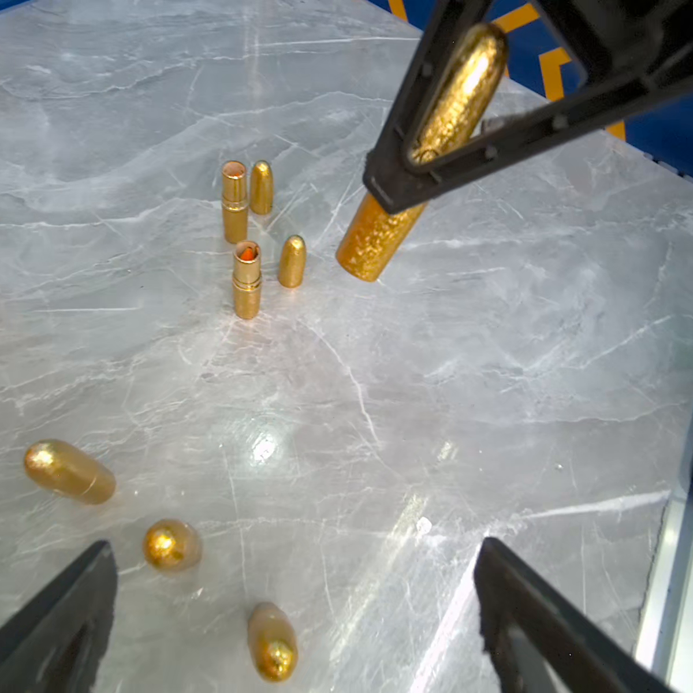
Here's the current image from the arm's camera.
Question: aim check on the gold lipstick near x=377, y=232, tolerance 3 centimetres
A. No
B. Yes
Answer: A. No

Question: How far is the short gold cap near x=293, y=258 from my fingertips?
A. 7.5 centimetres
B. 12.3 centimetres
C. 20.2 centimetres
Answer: C. 20.2 centimetres

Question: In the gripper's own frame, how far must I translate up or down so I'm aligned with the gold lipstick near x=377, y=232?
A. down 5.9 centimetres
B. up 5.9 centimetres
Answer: B. up 5.9 centimetres

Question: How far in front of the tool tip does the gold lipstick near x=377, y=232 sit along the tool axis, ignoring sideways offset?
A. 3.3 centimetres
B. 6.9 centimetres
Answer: B. 6.9 centimetres

